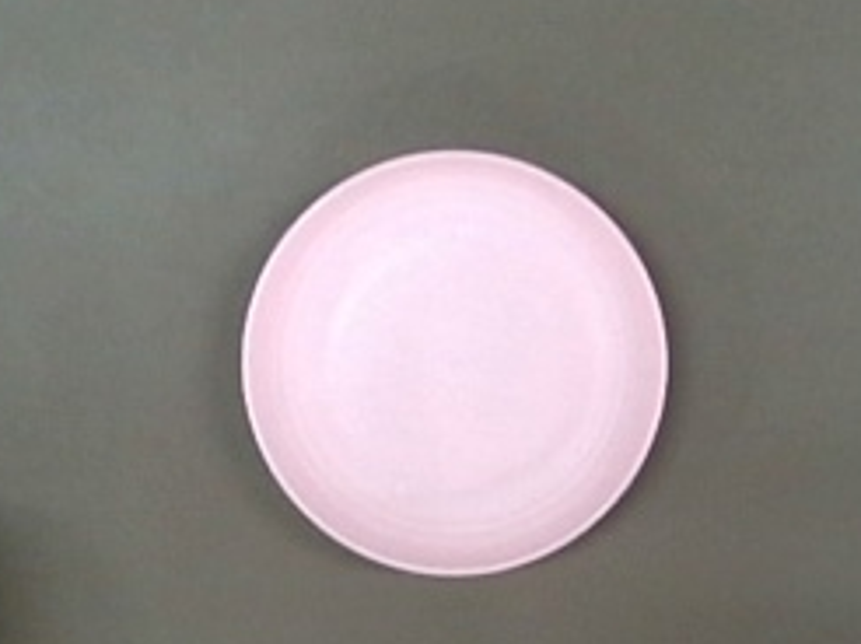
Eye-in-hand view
More than 20 inches wide: is that true of the pink plate? Answer: nope
Estimate the camera's range to the pink plate. A rough figure will do. Answer in a sentence. Answer: It's about 26 inches away.
